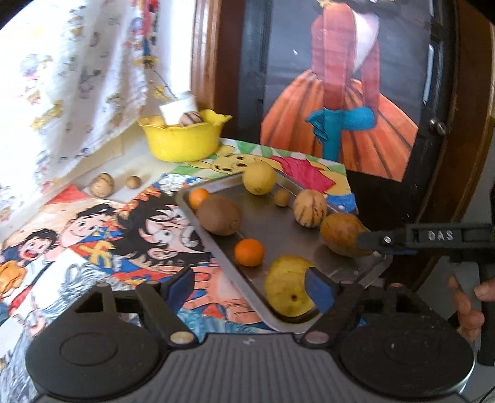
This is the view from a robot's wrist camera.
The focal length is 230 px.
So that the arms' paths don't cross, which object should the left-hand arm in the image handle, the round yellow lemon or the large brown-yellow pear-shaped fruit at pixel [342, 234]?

The round yellow lemon

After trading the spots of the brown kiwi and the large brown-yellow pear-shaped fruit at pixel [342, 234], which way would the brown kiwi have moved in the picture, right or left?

Right

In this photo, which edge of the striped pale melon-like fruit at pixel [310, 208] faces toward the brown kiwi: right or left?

Left

